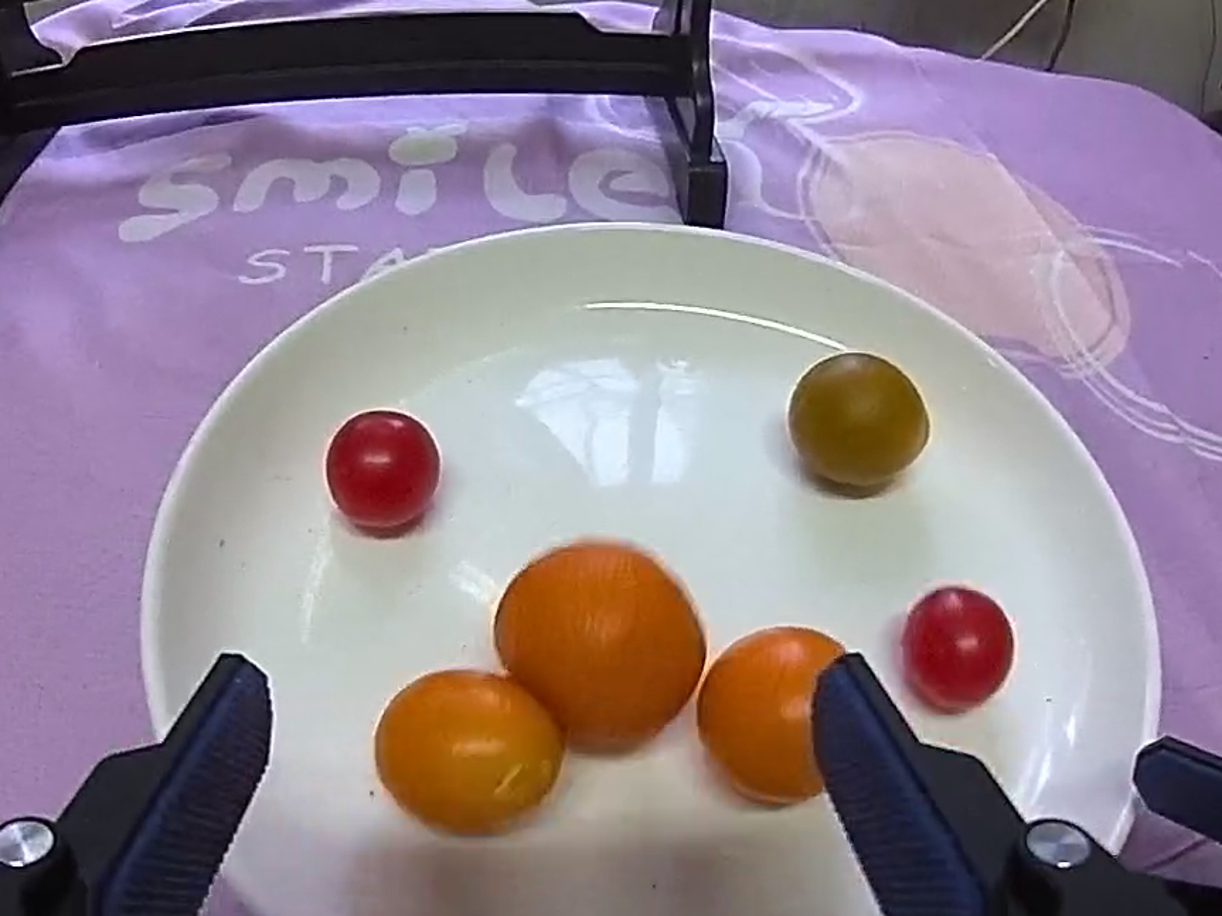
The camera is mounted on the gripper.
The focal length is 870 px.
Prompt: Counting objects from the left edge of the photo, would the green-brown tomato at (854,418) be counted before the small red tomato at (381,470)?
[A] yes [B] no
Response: [B] no

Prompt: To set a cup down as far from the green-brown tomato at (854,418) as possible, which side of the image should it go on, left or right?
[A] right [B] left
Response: [B] left

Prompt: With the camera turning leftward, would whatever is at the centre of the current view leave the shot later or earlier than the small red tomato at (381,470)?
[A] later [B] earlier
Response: [B] earlier

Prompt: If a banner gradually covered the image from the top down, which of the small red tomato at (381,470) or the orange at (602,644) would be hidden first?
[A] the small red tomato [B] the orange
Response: [A] the small red tomato

